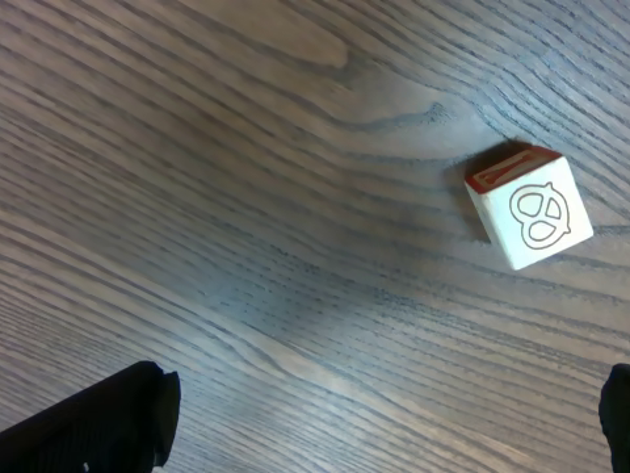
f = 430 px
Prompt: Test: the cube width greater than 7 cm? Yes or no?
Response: No

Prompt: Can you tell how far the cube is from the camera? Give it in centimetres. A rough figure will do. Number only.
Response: 14

